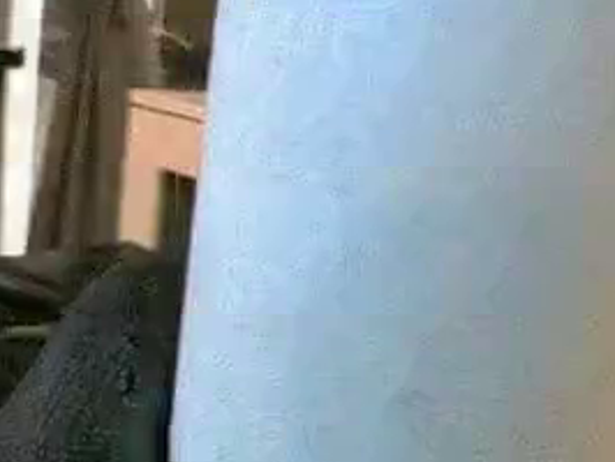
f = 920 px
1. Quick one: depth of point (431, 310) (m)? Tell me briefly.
The depth is 0.064m.
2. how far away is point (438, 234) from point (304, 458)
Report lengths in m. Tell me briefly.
Around 0.020m, point to point.
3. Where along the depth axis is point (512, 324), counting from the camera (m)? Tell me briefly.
Roughly 0.064m from the viewpoint.
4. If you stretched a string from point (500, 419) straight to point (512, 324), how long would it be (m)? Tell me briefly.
I'd say 0.007m.
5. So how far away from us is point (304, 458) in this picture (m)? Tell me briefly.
The camera is 0.068m from point (304, 458).
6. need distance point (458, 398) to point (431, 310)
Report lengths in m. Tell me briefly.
Looks like 0.007m.
